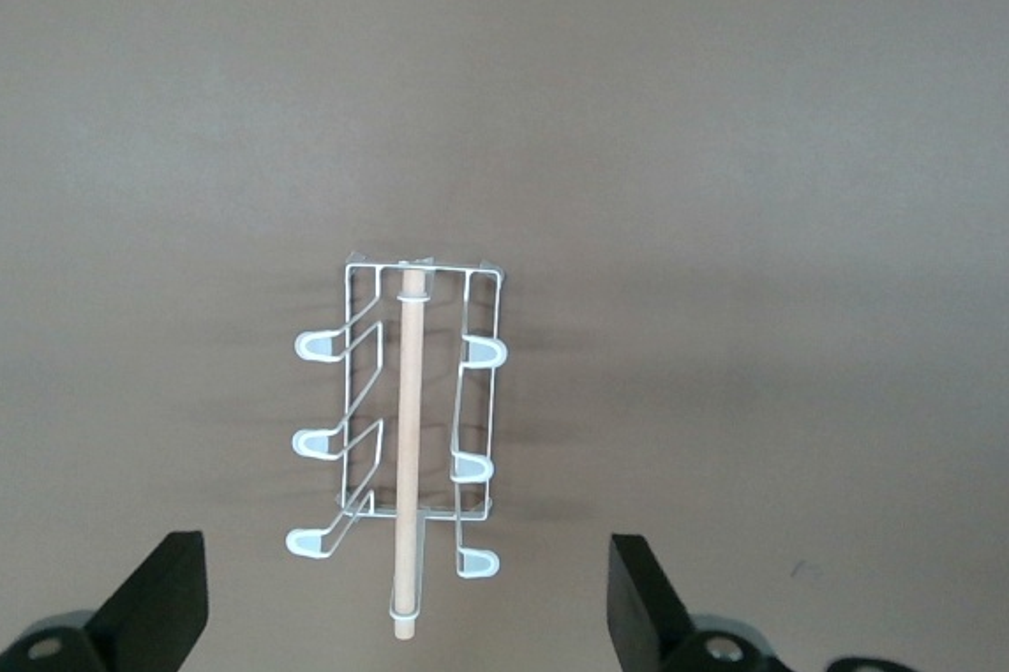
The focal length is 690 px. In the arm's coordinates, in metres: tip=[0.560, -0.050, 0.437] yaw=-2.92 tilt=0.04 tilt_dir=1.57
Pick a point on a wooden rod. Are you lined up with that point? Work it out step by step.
Wooden rod: at (415, 277)
Going straight down, the gripper lands at: (442, 326)
Offset right in the picture: about -0.012 m
Offset up in the picture: about 0.055 m
Picture right, in the arm's axes = (cos(yaw), sin(yaw)) = (cos(-2.92), sin(-2.92)) = (-0.976, -0.220)
Picture up, in the arm's axes = (-sin(yaw), cos(yaw)) = (0.220, -0.976)
Move = offset right * picture right + offset up * picture up = -0.012 * (-0.976, -0.220) + 0.055 * (0.220, -0.976) = (0.024, -0.051) m
Target = tip + move = (0.560, -0.050) + (0.024, -0.051) = (0.584, -0.101) m
Distance to move = sqrt(0.024^2 + (-0.051)^2) = 0.056 m
Lined up (within 0.02 m)? 0.056 >= 0.02, so no
